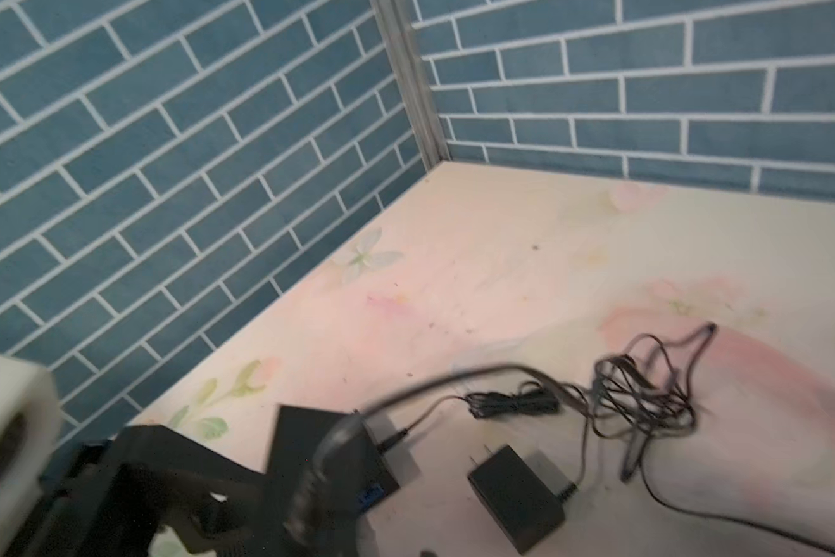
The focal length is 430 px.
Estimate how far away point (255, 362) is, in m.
0.51
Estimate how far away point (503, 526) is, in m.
0.25
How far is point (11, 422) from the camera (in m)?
0.10
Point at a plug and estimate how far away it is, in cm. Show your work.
Position in the image: (519, 500)
Edge pixels: (492, 516), (539, 479)
Apparent size = √((539 − 492)² + (516 − 479)²) = 60 px
Real size ≈ 3.6 cm
Depth = focal length × real size ÷ apparent size = 430 × 3.6 ÷ 60 = 25.8 cm
